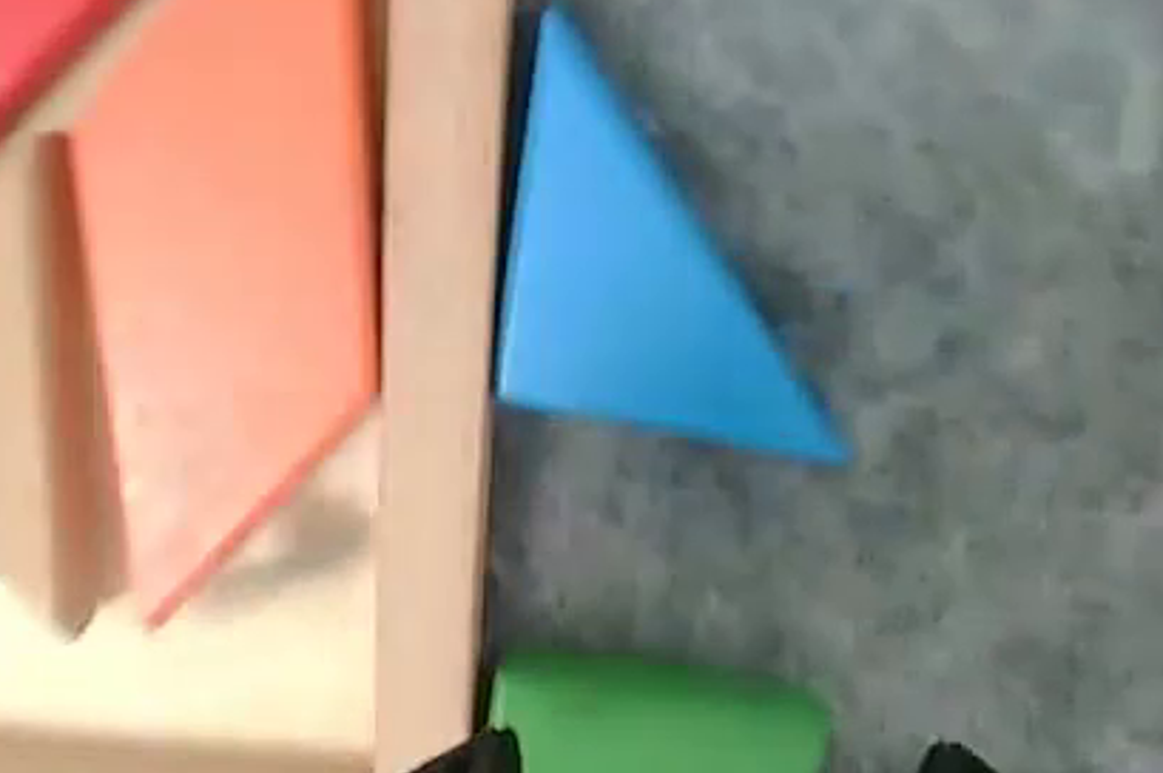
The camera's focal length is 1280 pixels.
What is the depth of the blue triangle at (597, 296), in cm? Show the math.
Physical span ≈ 2.3 cm
Edges: (499, 361), (704, 227)
Span in the image = √((704 − 499)² + (361 − 227)²) = 245 px
Depth = focal length × physical span ÷ span in the image = 1280 × 2.3 ÷ 245 = 12.0 cm
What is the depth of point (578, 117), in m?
0.116
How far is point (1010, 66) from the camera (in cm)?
11.9
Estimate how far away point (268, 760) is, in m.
0.143
